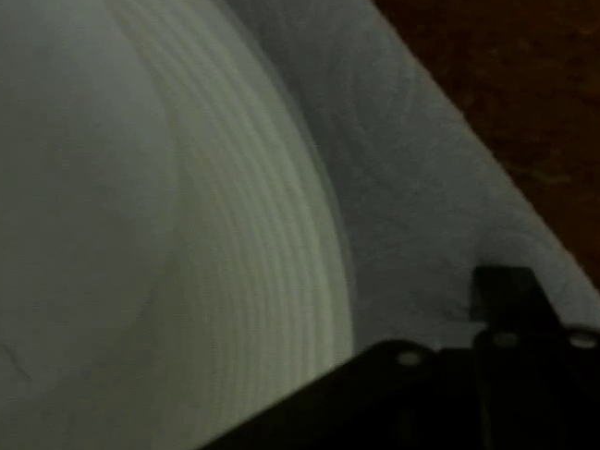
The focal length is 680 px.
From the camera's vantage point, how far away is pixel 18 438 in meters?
0.166

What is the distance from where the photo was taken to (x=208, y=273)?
6.23 inches

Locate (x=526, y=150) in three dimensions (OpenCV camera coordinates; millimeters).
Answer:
(57, -19, 167)

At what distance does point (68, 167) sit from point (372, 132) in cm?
6.9

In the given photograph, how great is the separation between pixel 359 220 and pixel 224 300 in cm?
3.6

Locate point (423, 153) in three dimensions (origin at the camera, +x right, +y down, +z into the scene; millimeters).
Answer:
(29, -17, 157)

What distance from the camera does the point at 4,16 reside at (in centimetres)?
15.2

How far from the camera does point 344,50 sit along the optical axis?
15.4 centimetres

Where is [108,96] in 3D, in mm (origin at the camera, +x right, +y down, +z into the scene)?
(-42, -28, 156)

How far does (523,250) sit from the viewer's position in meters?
0.160

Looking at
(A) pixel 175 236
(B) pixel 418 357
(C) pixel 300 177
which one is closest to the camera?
(B) pixel 418 357

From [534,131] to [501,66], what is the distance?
1.8 cm

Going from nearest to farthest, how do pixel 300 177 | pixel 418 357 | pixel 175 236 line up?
pixel 418 357
pixel 300 177
pixel 175 236

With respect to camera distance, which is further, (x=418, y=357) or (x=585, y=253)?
(x=585, y=253)

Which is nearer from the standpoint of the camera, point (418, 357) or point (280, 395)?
point (418, 357)

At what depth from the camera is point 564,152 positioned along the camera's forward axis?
0.548ft

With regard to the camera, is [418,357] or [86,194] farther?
[86,194]

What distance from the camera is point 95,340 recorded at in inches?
6.51

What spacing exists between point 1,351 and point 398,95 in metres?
0.108

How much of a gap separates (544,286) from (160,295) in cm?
9.3

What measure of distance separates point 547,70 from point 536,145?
1.9 cm

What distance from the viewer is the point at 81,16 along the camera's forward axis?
151 mm

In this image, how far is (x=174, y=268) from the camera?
0.163 m
